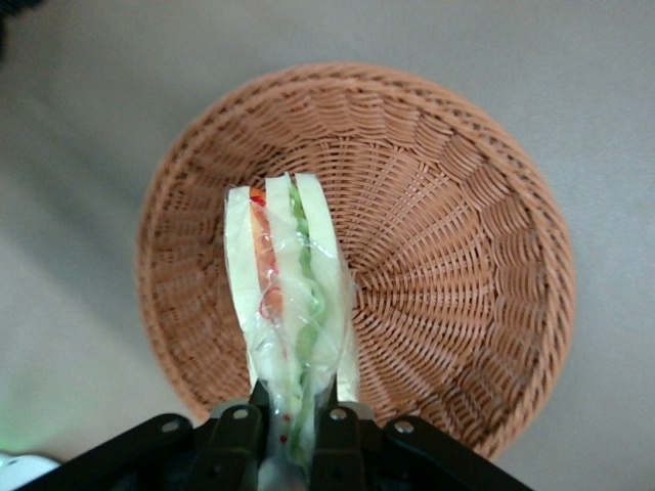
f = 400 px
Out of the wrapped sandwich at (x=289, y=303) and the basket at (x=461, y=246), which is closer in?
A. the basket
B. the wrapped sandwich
B.

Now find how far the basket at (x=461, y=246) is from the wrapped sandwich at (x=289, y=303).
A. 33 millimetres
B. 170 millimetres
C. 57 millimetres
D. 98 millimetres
B.

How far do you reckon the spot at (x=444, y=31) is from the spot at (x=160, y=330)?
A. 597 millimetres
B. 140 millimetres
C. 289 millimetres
C.

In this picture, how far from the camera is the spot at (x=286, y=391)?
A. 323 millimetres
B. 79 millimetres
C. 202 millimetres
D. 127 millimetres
D.

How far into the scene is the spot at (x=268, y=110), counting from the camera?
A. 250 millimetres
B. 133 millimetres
A.

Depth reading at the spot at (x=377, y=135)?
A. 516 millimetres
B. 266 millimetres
B.

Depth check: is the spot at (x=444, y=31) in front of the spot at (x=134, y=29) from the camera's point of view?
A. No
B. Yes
B.

